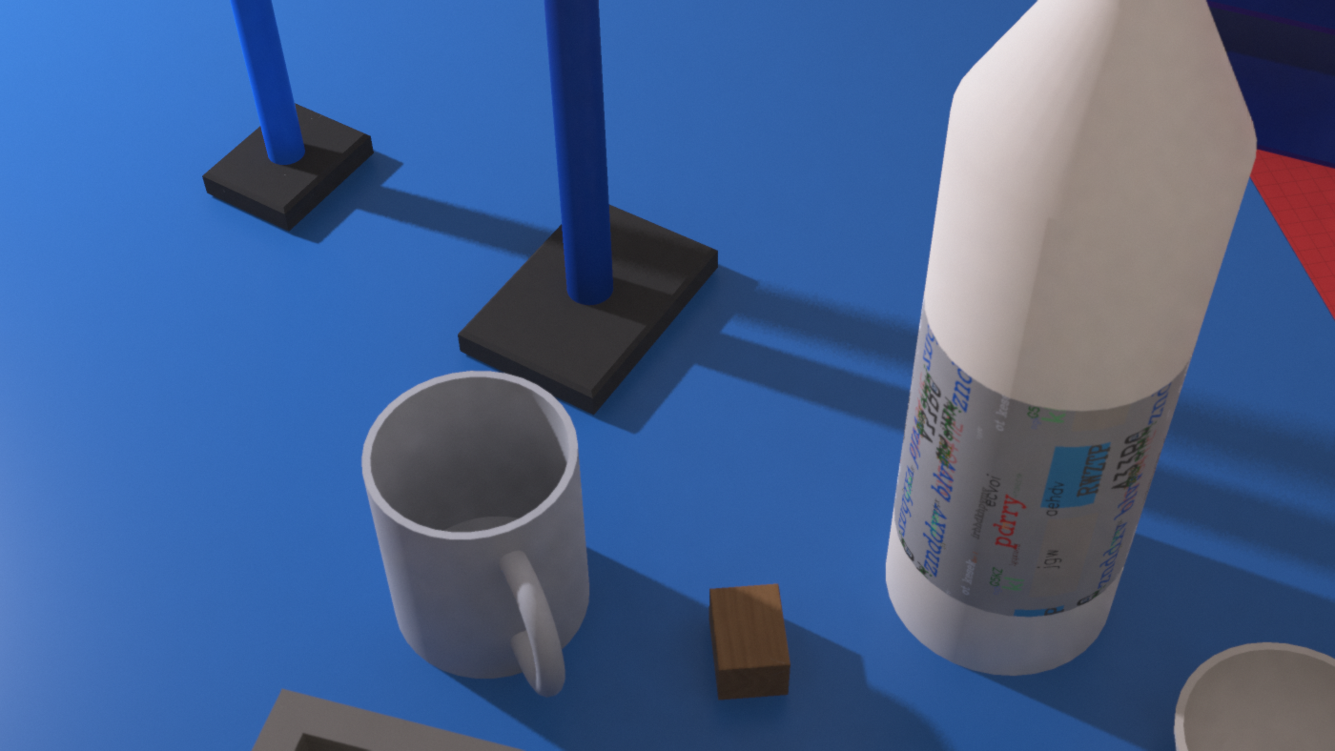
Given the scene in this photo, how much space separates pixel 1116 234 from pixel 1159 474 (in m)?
0.26

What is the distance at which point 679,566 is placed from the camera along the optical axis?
2.263 ft

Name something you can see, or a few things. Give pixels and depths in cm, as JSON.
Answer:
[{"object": "mug", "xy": [475, 482], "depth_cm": 68.4}]

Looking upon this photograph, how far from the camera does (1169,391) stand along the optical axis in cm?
55.1

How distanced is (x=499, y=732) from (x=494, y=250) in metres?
0.25

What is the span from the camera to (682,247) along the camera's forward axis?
78.6 cm

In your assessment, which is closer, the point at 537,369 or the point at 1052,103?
the point at 1052,103

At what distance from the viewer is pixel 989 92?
495 mm

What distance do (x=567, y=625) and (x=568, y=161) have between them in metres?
0.19

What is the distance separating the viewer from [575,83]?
67.0 cm

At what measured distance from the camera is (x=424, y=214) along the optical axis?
824 millimetres

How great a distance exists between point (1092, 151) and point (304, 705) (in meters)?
0.28

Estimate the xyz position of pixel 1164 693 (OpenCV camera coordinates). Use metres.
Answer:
(0.185, 0.118, 0.650)

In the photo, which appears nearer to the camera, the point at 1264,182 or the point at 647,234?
the point at 647,234

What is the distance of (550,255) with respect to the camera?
0.78 m

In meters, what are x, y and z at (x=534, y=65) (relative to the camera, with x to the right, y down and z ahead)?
(-0.068, -0.160, 0.896)

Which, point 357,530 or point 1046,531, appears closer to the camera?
point 1046,531

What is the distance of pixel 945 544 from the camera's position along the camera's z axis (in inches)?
24.16
